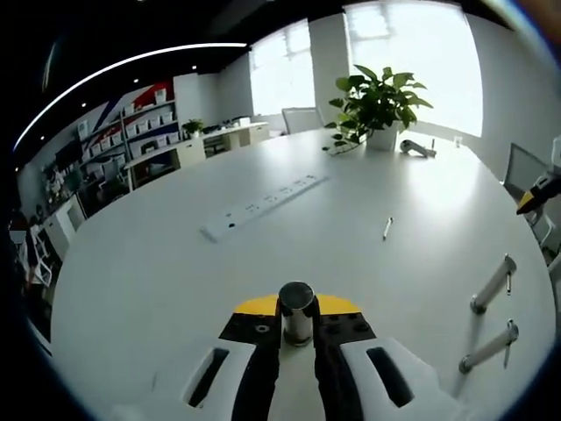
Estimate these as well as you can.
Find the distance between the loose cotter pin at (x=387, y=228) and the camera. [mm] Around 233 millimeters.
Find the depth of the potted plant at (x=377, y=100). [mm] Around 535 millimeters.
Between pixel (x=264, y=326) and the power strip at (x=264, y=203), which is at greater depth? The power strip at (x=264, y=203).
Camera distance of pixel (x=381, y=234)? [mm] Around 229 millimeters.
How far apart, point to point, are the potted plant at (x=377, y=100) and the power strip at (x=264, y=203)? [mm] Around 577 millimeters.
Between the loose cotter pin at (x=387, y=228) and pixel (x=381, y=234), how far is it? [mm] Around 14 millimeters.
